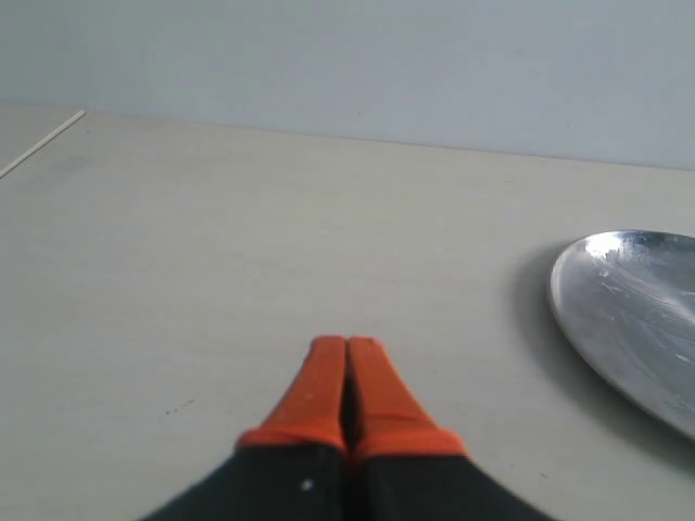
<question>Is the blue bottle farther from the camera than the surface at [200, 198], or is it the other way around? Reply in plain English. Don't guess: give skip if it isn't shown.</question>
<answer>skip</answer>
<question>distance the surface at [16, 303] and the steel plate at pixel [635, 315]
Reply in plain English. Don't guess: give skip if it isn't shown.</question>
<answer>Looks like 457 millimeters.</answer>
